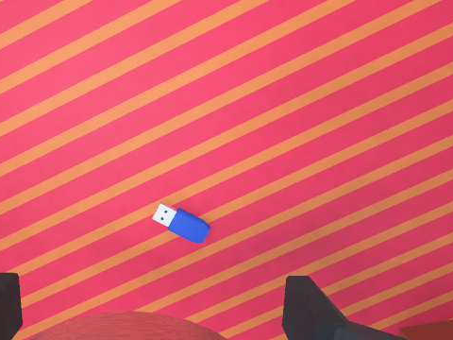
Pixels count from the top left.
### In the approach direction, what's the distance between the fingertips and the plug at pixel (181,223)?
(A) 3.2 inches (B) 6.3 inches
A

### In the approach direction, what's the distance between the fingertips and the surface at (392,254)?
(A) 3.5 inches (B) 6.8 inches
A

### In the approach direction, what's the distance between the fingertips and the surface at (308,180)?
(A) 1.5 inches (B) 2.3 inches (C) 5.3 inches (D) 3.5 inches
D

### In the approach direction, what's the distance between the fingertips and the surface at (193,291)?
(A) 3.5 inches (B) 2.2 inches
A

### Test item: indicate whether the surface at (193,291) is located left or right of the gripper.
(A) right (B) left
A

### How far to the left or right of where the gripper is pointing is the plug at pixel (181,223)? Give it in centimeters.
Right 1.0 centimeters.

